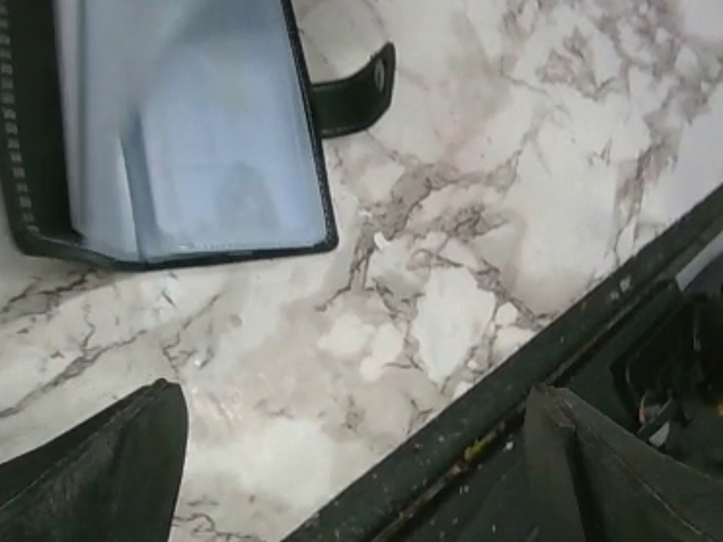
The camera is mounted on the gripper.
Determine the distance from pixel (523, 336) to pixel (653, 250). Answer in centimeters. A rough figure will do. That's roughly 16 cm.
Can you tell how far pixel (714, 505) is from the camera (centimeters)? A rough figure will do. It's roughly 8 cm from the lens.
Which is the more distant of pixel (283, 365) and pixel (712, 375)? It's pixel (712, 375).
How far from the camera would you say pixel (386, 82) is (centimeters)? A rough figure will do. 27 cm, roughly.
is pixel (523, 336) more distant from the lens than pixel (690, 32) no
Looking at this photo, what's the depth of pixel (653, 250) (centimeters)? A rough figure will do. Roughly 46 cm.
